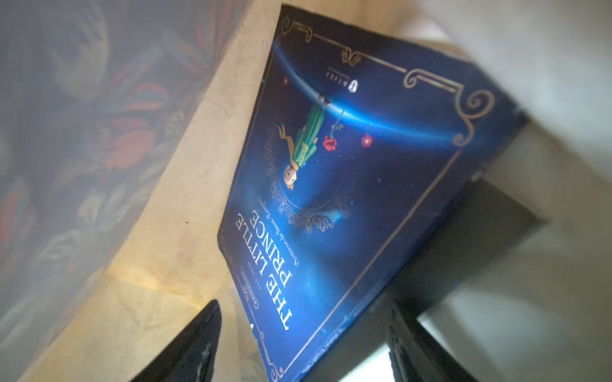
Q: gripper to the blue book at pixel <381, 121>: go left or go right?
A: right
Q: Along the tool's pointing axis, how far past the tip is the blue book at pixel <381, 121>? (in inches) Roughly is fine. Say it as you would aloud.
A: one inch
Q: The blue book at pixel <381, 121>: does the gripper go up or down in its camera picture to point straight at it?
A: up
